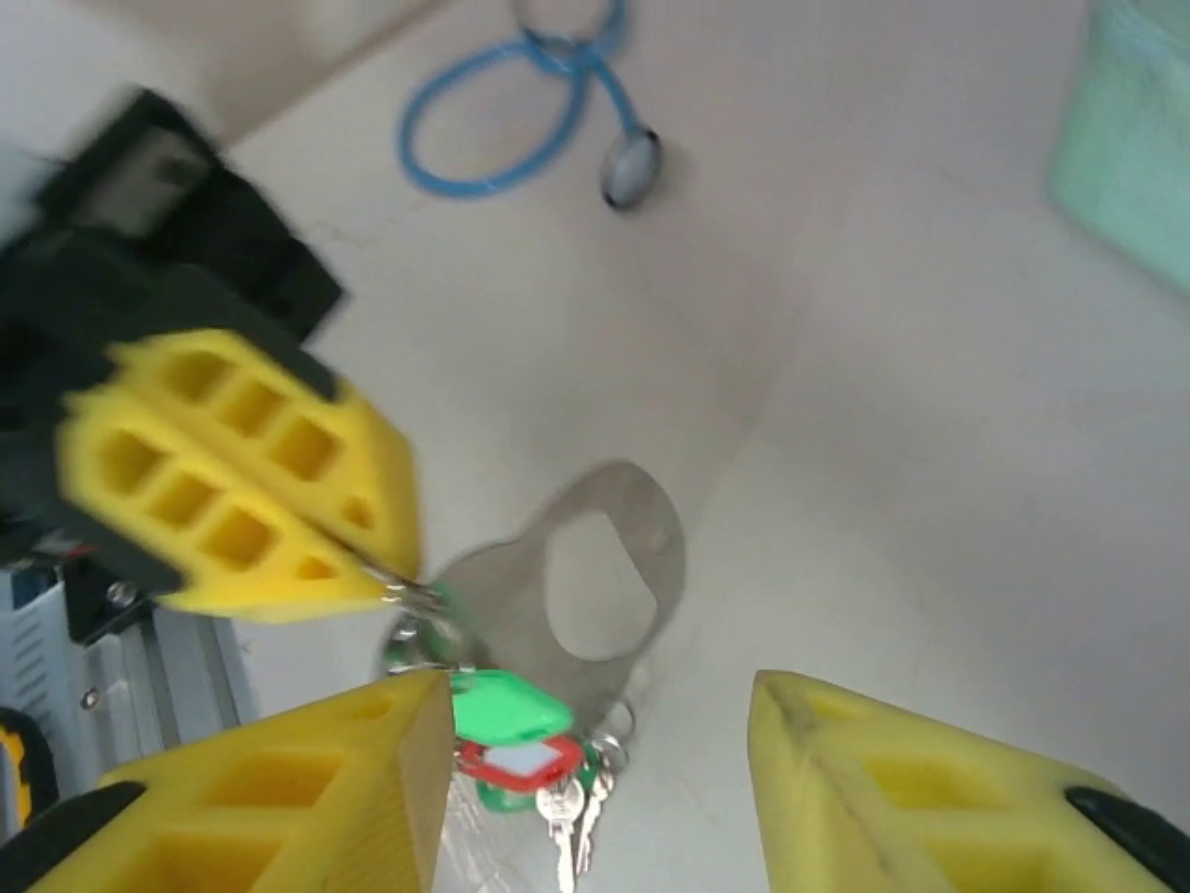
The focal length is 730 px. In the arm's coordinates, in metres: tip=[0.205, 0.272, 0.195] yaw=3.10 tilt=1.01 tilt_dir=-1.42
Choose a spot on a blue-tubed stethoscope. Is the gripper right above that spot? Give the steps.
Blue-tubed stethoscope: at (629, 175)
Going straight down, the gripper lands at: (752, 802)
Error right in the image: about -0.036 m
Error up in the image: about 0.312 m
Image right, in the arm's axes = (cos(yaw), sin(yaw)) = (cos(3.10), sin(3.10)) = (-0.999, 0.042)
Image up, in the arm's axes = (-sin(yaw), cos(yaw)) = (-0.042, -0.999)
Move = error right * image right + error up * image up = -0.036 * (-0.999, 0.042) + 0.312 * (-0.042, -0.999) = (0.023, -0.313) m
Goal = tip + move = (0.205, 0.272) + (0.023, -0.313) = (0.228, -0.041) m
Length of the move = sqrt(0.023^2 + (-0.313)^2) = 0.314 m
Lined up (within 0.02 m)? 0.314 >= 0.02, so no
